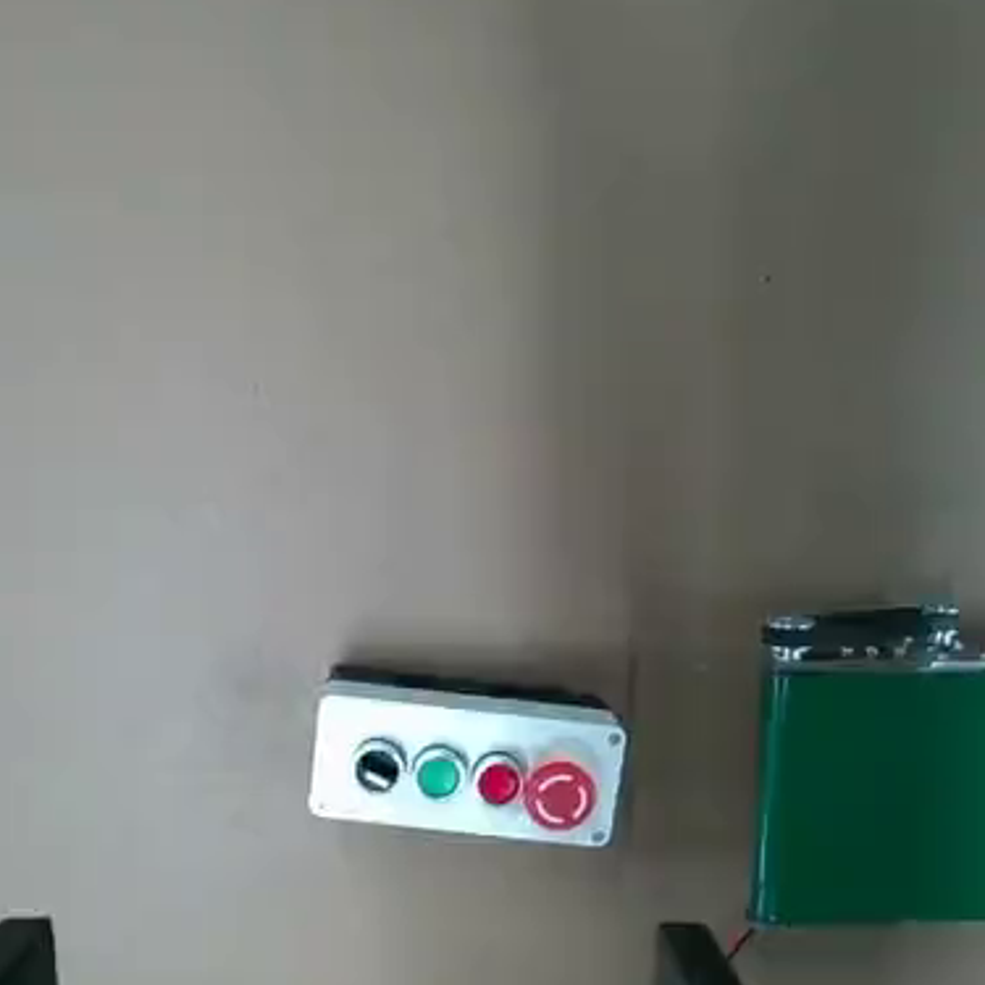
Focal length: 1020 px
- forward fingertip travel left to the red button @ (560,791): 384 mm
- fingertips to the control box @ (421,752): 403 mm
- the red button @ (560,791) left/right of gripper: right
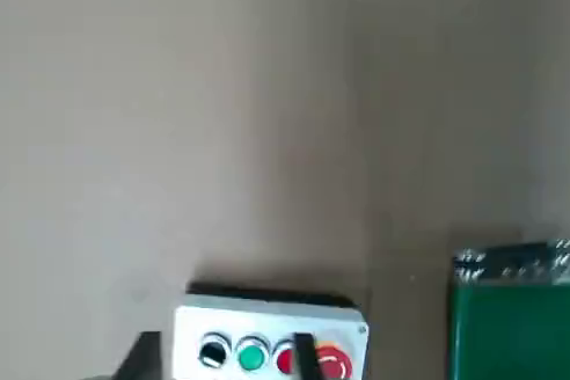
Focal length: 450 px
- forward fingertip travel left to the control box @ (233,331): 228 mm
- fingertips to the green button @ (251,357): 244 mm
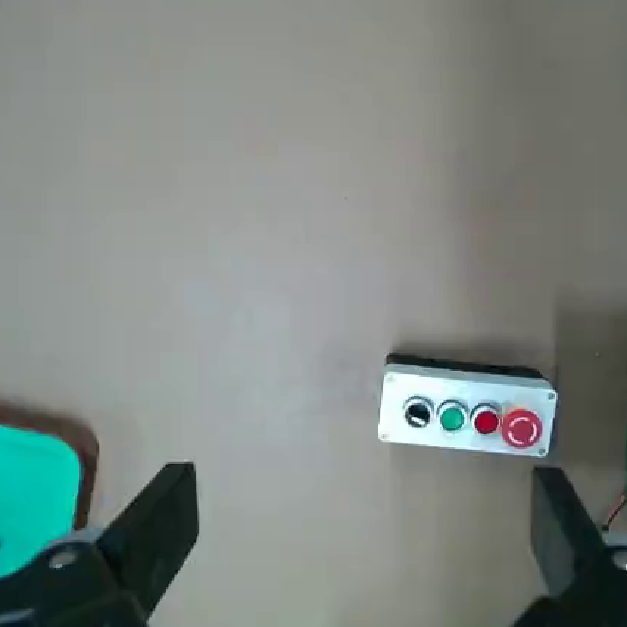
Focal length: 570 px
- forward fingertip travel left to the small red button @ (521,427): 372 mm
- fingertips to the control box @ (436,402): 405 mm
